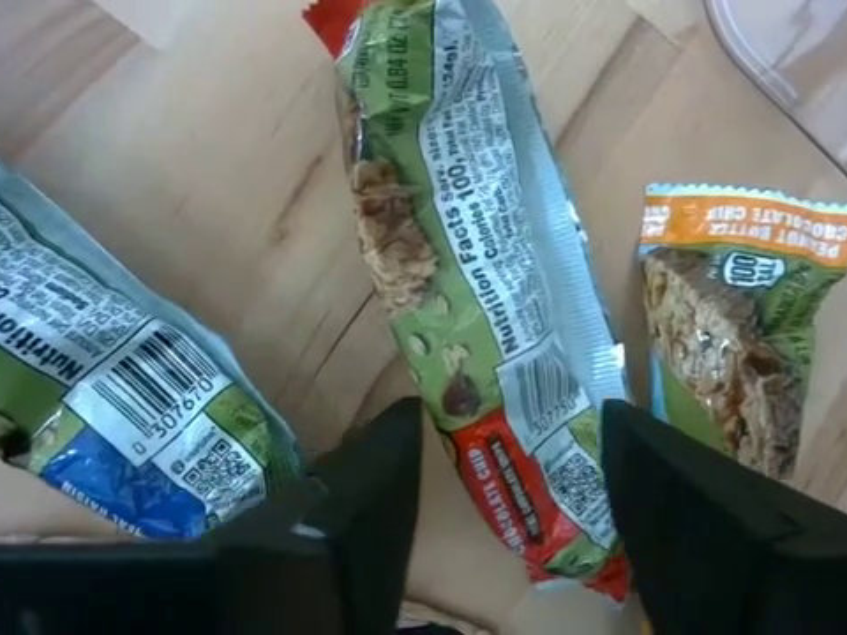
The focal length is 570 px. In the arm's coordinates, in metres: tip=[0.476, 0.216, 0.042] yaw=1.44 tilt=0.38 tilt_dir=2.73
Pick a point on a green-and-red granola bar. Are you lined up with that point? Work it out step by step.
Green-and-red granola bar: pixel (482, 302)
Where the gripper would land: (513, 422)
Error right in the image ≈ -0.007 m
Error up in the image ≈ 0.022 m
Image right, in the arm's axes = (cos(yaw), sin(yaw)) = (cos(1.44), sin(1.44)) = (0.130, 0.991)
Image up, in the arm's axes = (-sin(yaw), cos(yaw)) = (-0.991, 0.130)
Move = error right * image right + error up * image up = -0.007 * (0.130, 0.991) + 0.022 * (-0.991, 0.130) = (-0.023, -0.004) m
Goal = tip + move = (0.476, 0.216) + (-0.023, -0.004) = (0.453, 0.212) m
Length of the move = sqrt((-0.023)^2 + (-0.004)^2) = 0.023 m
Lined up (within 0.02 m)? 0.023 >= 0.02, so no
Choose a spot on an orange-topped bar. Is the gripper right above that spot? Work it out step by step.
Orange-topped bar: pixel (738, 327)
Where the gripper would land: (513, 422)
Error right in the image ≈ 0.045 m
Error up in the image ≈ 0.018 m
Image right, in the arm's axes = (cos(yaw), sin(yaw)) = (cos(1.44), sin(1.44)) = (0.130, 0.991)
Image up, in the arm's axes = (-sin(yaw), cos(yaw)) = (-0.991, 0.130)
Move = error right * image right + error up * image up = 0.045 * (0.130, 0.991) + 0.018 * (-0.991, 0.130) = (-0.012, 0.047) m
Goal = tip + move = (0.476, 0.216) + (-0.012, 0.047) = (0.464, 0.263) m
Length of the move = sqrt((-0.012)^2 + 0.047^2) = 0.049 m
Lined up (within 0.02 m)? 0.049 >= 0.02, so no
